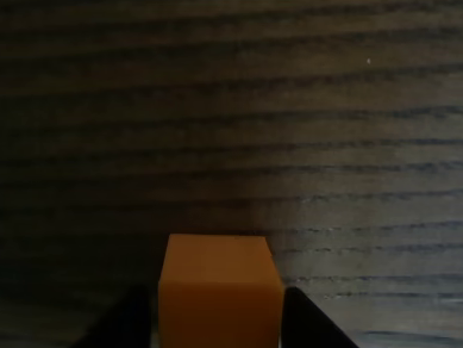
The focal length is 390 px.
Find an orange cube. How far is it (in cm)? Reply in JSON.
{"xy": [221, 290], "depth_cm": 7.7}
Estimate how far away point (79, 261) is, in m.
0.104
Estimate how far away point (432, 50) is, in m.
0.096
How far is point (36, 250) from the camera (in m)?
0.103
